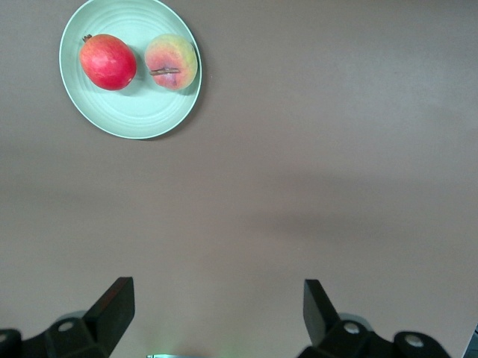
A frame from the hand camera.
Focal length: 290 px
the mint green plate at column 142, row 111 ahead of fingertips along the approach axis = 35.4 cm.
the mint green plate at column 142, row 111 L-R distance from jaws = Left by 15.6 cm.
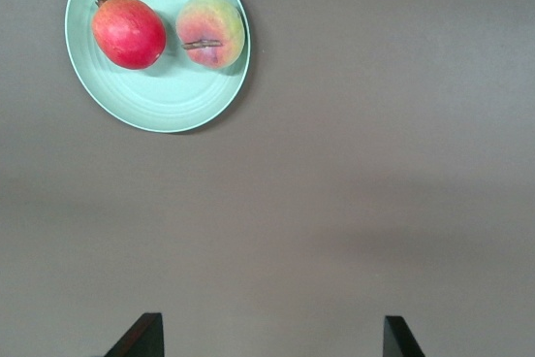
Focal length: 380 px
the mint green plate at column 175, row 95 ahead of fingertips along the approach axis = 35.3 cm.
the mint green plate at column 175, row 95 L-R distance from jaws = Left by 15.3 cm.
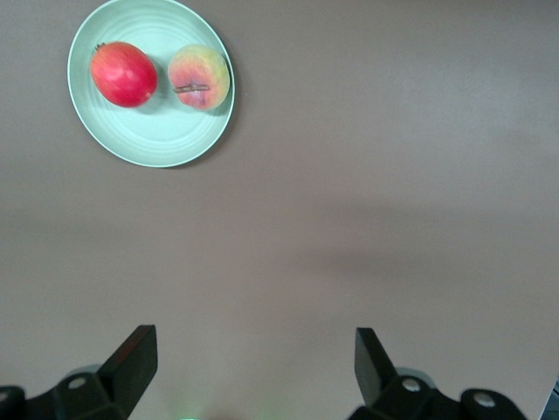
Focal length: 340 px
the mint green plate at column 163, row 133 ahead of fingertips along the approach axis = 35.3 cm.
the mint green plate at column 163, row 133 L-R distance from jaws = Left by 16.0 cm.
